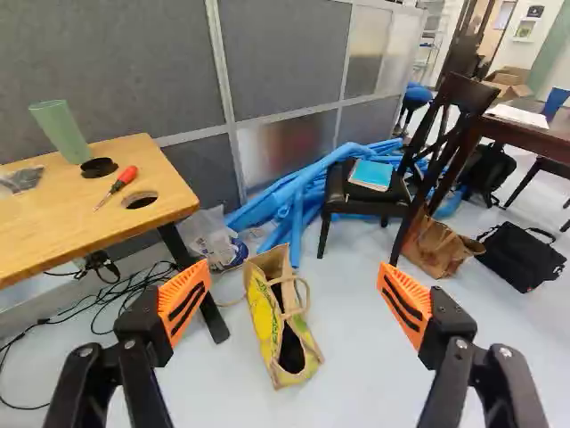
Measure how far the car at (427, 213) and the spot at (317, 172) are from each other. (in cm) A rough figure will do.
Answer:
I don't see any car in this image.
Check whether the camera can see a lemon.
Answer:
No
